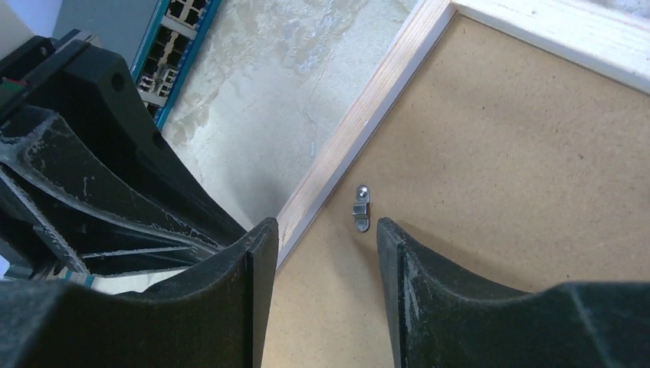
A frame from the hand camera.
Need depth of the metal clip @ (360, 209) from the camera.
163 millimetres
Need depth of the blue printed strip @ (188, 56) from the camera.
291 millimetres
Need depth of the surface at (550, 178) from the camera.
120 millimetres
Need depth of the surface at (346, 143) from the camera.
162 millimetres
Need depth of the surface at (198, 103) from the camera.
284 millimetres
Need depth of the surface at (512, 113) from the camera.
130 millimetres
